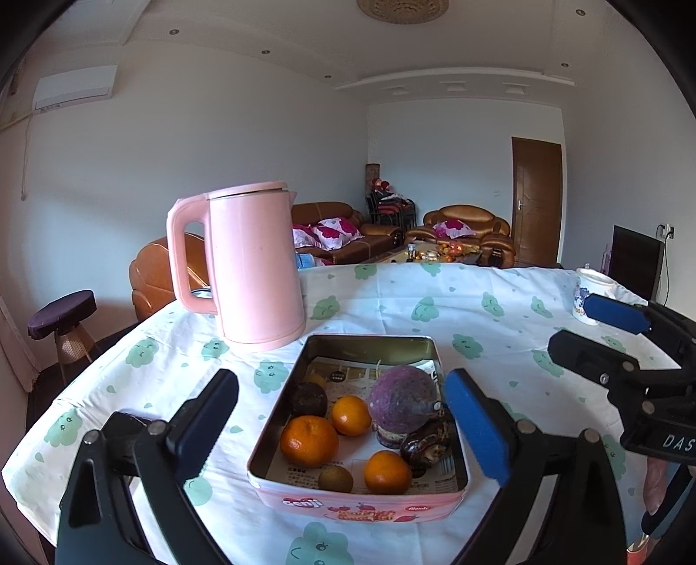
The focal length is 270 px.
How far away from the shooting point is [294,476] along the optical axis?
7.04 inches

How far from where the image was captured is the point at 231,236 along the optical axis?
311 mm

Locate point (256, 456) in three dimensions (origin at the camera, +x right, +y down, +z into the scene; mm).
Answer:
(-60, 114, 159)

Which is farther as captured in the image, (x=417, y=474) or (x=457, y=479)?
(x=417, y=474)

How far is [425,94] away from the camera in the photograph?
10.853 feet

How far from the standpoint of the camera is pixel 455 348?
347 millimetres

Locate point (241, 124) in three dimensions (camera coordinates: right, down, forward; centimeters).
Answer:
(-107.4, -187.1, 229.1)

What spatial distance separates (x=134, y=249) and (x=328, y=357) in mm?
2271

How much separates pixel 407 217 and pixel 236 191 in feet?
13.628

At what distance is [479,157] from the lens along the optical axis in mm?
3434

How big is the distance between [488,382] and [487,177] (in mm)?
4369

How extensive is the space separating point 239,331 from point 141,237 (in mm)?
2167

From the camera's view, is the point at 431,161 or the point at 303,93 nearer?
the point at 303,93

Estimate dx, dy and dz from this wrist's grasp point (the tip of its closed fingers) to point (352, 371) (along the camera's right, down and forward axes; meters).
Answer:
(0.014, 0.055, 0.181)

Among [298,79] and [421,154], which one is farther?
[421,154]

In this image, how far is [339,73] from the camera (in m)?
2.822

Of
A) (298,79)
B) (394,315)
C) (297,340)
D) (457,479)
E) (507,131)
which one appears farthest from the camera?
(507,131)

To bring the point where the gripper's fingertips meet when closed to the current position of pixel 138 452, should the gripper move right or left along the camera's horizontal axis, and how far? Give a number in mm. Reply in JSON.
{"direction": "left", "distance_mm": 57}

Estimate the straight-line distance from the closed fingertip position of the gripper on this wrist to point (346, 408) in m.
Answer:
0.106

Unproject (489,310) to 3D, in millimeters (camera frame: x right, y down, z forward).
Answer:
(281, 25, 446)

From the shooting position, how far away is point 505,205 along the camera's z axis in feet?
11.387

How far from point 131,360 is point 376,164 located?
16.141 feet

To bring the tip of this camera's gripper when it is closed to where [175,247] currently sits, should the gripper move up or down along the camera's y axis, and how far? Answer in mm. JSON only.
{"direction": "up", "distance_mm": 99}

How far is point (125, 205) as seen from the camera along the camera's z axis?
5.120 ft

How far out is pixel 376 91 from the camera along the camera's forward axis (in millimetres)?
3388

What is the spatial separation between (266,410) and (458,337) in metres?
0.288

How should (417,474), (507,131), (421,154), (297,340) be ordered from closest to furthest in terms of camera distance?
1. (417,474)
2. (297,340)
3. (507,131)
4. (421,154)
